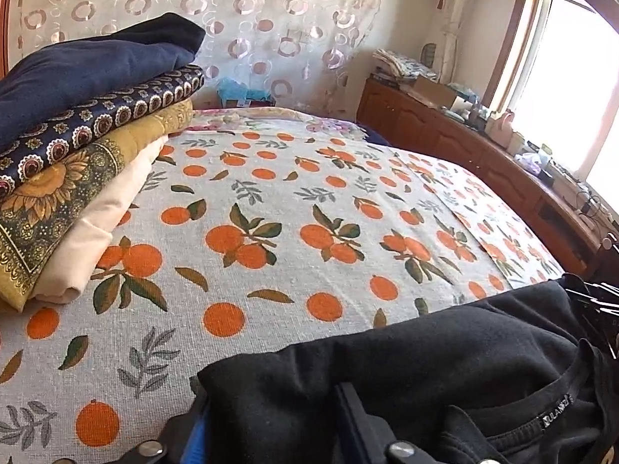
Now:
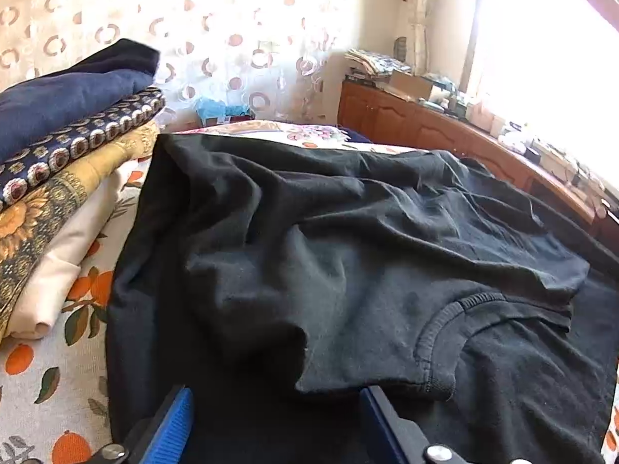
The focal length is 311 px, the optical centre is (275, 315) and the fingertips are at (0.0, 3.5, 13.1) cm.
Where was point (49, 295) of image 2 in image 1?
[82, 261]
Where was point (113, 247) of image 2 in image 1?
[145, 219]
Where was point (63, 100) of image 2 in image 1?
[110, 66]
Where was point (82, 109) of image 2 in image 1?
[127, 77]
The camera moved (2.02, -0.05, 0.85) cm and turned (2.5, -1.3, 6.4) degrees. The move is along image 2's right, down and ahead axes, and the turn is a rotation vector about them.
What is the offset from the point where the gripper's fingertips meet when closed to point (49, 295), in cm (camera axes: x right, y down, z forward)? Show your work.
Match in image 1: (82, 261)
Lens distortion: too large to triangulate
Estimated depth ≈ 13.7 cm
Right of the camera ≈ -12.4 cm
Down from the camera ≈ -1.1 cm
From the fingertips = (right, down, depth) - fingertips = (-12.4, -1.1, 13.7) - (0.0, 3.5, 13.1) = (-12.4, -4.6, 0.6) cm
Between the fingers? no
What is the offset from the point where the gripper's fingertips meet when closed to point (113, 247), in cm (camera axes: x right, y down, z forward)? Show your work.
Match in image 1: (145, 219)
Lens distortion: too large to triangulate
Estimated depth ≈ 18.8 cm
Right of the camera ≈ -11.1 cm
Down from the camera ≈ -4.7 cm
From the fingertips = (right, down, depth) - fingertips = (-11.1, -4.7, 18.8) - (0.0, 3.5, 13.1) = (-11.1, -8.2, 5.7) cm
Between the fingers? no
